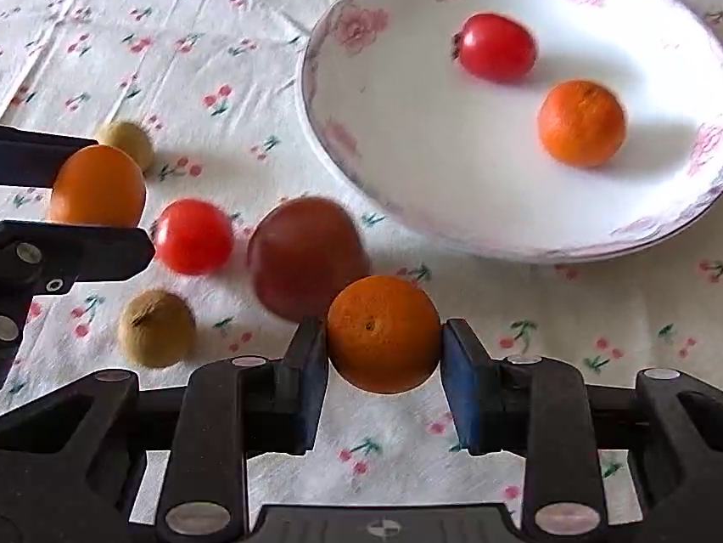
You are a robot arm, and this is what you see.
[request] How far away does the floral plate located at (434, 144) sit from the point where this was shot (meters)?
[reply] 0.250 meters
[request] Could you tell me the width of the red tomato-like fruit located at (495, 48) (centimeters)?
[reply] 3.4 centimeters
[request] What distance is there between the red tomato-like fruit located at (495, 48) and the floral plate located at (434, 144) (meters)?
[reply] 0.049 meters
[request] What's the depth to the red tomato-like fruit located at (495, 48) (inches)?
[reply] 10.1 inches
